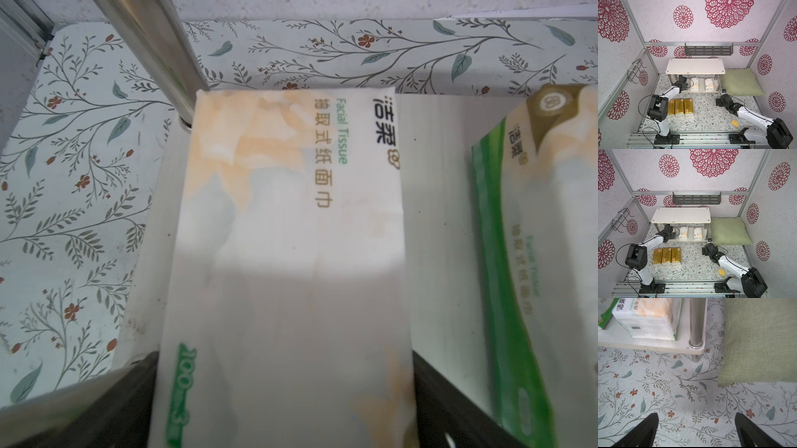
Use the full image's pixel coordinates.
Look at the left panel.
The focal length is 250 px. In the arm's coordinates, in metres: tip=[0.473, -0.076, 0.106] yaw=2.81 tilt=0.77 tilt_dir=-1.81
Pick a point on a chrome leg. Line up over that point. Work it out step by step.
Chrome leg: at (149, 50)
Where the gripper would land: (301, 334)
Offset right in the picture ≈ -0.064 m
Offset up in the picture ≈ 0.128 m
Picture right, in the arm's axes = (cos(yaw), sin(yaw)) = (cos(2.81), sin(2.81)) = (-0.946, 0.326)
Picture up, in the arm's axes = (-sin(yaw), cos(yaw)) = (-0.326, -0.946)
Move = offset right * picture right + offset up * picture up = -0.064 * (-0.946, 0.326) + 0.128 * (-0.326, -0.946) = (0.019, -0.142) m
Goal = tip + move = (0.473, -0.076) + (0.019, -0.142) = (0.492, -0.218) m
Length of the move = sqrt(0.019^2 + (-0.142)^2) = 0.143 m
Lined up before the move (within 0.02 m)? 0.143 >= 0.02, so no
